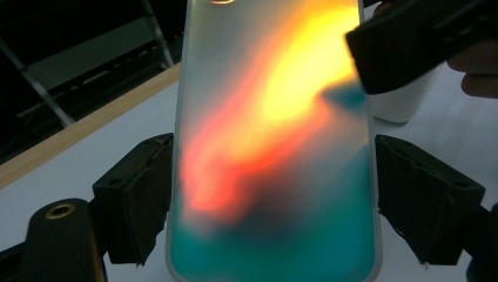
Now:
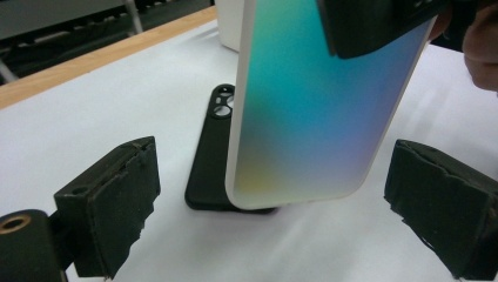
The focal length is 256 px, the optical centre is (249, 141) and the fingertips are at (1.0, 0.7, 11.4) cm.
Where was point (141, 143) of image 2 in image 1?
[149, 222]
